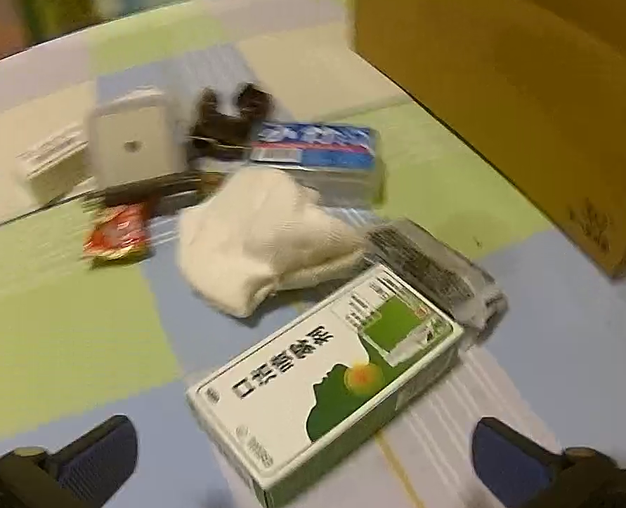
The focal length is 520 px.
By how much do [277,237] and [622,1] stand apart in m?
0.413

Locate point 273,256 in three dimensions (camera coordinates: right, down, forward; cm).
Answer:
(-1.9, 0.1, 25.6)

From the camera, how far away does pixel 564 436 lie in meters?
0.224

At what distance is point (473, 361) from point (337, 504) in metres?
0.102

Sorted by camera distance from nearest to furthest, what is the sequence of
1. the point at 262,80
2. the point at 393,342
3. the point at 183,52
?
the point at 393,342
the point at 262,80
the point at 183,52

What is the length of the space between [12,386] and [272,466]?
0.510ft

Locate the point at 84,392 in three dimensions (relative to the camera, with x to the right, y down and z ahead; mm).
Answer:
(-116, 69, 242)

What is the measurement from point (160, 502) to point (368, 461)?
9.5cm

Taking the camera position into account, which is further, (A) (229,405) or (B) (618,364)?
(B) (618,364)

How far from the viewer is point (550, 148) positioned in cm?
30.5

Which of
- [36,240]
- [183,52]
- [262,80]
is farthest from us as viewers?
[183,52]

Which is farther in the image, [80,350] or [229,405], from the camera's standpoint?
[80,350]

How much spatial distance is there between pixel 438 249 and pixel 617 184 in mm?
115

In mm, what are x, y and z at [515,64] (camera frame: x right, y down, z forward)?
(128, -123, 303)

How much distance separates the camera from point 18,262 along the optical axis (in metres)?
0.303

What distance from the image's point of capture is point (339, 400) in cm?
20.9

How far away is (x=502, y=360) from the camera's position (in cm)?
25.6

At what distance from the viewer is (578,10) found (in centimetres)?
44.7

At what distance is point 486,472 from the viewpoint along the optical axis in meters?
0.120

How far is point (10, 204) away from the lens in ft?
1.120

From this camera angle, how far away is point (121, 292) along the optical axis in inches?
11.29

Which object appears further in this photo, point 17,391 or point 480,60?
point 480,60

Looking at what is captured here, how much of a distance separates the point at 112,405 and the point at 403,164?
250 millimetres
